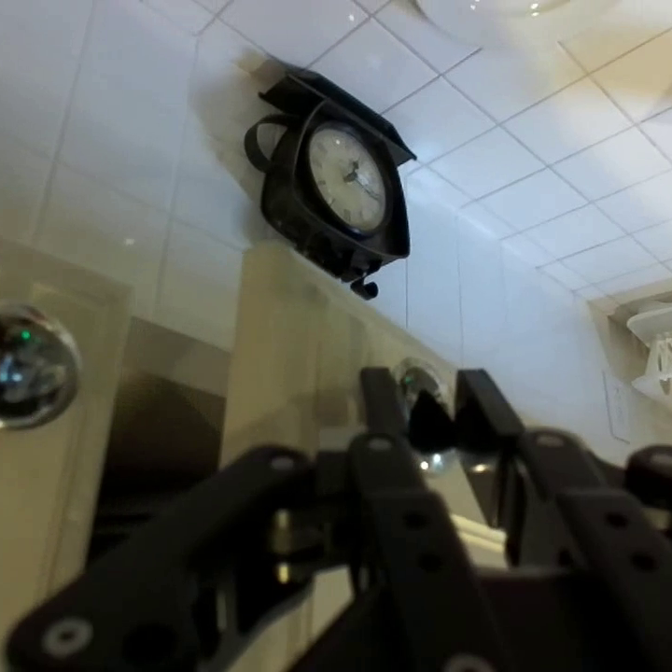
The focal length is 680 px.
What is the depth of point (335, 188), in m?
0.72
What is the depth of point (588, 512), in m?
0.10
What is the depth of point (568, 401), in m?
1.05
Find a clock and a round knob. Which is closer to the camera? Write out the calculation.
Clock: at (332, 199), depth ≈ 71.3 cm
Round knob: at (13, 360), depth ≈ 16.3 cm
Compare the depths: 16.3 < 71.3
Closer to the camera: round knob
